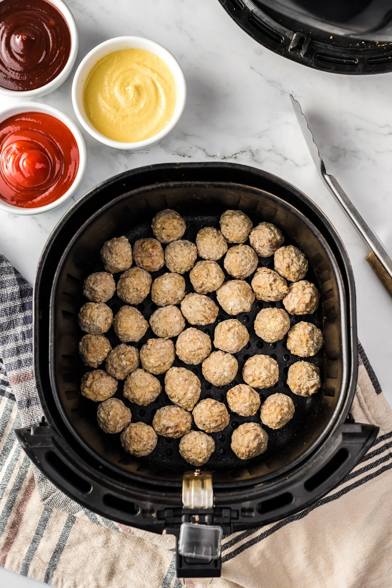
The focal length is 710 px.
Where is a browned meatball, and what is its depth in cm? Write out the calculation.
Location: (171, 421)
Edge pixels: (152, 421), (191, 421)
Apparent span = 191 − 152 = 39 px
Real span ≈ 3.1 cm
Distance from the camera = focal length × real span ÷ apparent span = 710 × 3.1 ÷ 39 = 56.4 cm
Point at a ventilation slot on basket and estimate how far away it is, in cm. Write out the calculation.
Location: (327, 470)
Edge pixels: (307, 490), (348, 450)
Apparent span = √((348 − 307)² + (490 − 450)²) = 57 px
Real span ≈ 4.0 cm
Distance from the camera = focal length × real span ÷ apparent span = 710 × 4.0 ÷ 57 = 49.8 cm
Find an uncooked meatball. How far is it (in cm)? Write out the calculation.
Location: (182, 387)
Edge pixels: (171, 367), (193, 407)
Apparent span = √((193 − 171)² + (407 − 367)²) = 46 px
Real span ≈ 3.5 cm
Distance from the camera = focal length × real span ÷ apparent span = 710 × 3.5 ÷ 46 = 54.0 cm
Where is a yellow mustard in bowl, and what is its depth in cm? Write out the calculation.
Location: (130, 96)
Edge pixels: (96, 129), (163, 61)
Apparent span = √((163 − 96)² + (129 − 61)²) = 95 px
Real span ≈ 7.5 cm
Distance from the camera = focal length × real span ÷ apparent span = 710 × 7.5 ÷ 95 = 56.1 cm
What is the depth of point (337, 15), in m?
0.533
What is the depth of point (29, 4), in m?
0.563
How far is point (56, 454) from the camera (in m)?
0.483
